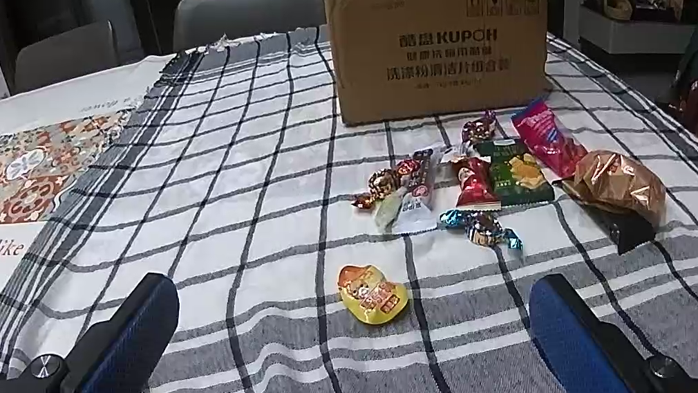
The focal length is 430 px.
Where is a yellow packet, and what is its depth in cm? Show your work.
Location: (371, 293)
Edge pixels: (355, 317), (383, 273)
Size in pixels = √((383 − 355)² + (317 − 273)²) = 52 px
Physical size ≈ 3.2 cm
Depth = focal length × physical size / size in pixels = 430 × 3.2 / 52 = 26.5 cm
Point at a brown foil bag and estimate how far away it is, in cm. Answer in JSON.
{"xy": [622, 181], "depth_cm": 26.2}
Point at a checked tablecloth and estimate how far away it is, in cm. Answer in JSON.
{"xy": [235, 170], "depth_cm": 41.6}
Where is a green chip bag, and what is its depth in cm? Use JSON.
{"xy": [513, 170], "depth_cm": 34.1}
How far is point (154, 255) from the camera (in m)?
0.315
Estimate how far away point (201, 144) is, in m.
0.471
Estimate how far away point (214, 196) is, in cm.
37.8
